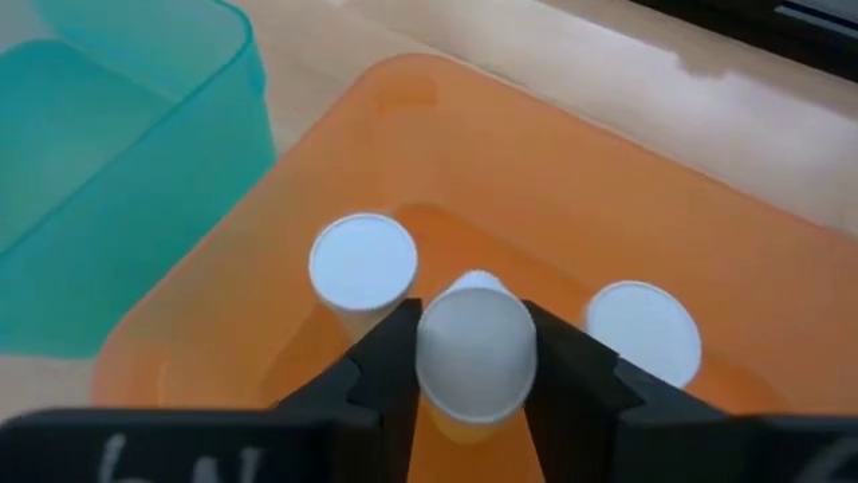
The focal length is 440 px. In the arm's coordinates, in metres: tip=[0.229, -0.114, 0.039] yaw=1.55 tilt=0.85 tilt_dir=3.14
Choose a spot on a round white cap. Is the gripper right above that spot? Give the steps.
Round white cap: pixel (365, 248)
Spot straight below the gripper: (468, 316)
Error right in the image ≈ -0.024 m
Error up in the image ≈ 0.012 m
Image right, in the arm's axes = (cos(yaw), sin(yaw)) = (cos(1.55), sin(1.55)) = (0.021, 1.000)
Image up, in the arm's axes = (-sin(yaw), cos(yaw)) = (-1.000, 0.021)
Move = error right × image right + error up × image up = -0.024 × (0.021, 1.000) + 0.012 × (-1.000, 0.021) = (-0.013, -0.024) m
Goal = tip + move = (0.229, -0.114) + (-0.013, -0.024) = (0.216, -0.138) m
Distance to move = √((-0.013)² + (-0.024)²) = 0.027 m
Lined up (within 0.02 m)? 0.027 ≥ 0.02, so no
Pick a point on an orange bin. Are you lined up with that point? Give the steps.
Orange bin: pixel (528, 196)
Spot straight below the gripper: (468, 316)
Error right in the image ≈ 0.027 m
Error up in the image ≈ 0.057 m
Image right, in the arm's axes = (cos(yaw), sin(yaw)) = (cos(1.55), sin(1.55)) = (0.021, 1.000)
Image up, in the arm's axes = (-sin(yaw), cos(yaw)) = (-1.000, 0.021)
Move = error right × image right + error up × image up = 0.027 × (0.021, 1.000) + 0.057 × (-1.000, 0.021) = (-0.056, 0.028) m
Goal = tip + move = (0.229, -0.114) + (-0.056, 0.028) = (0.173, -0.086) m
Distance to move = √((-0.056)² + 0.028²) = 0.063 m
Lined up (within 0.02 m)? 0.063 ≥ 0.02, so no
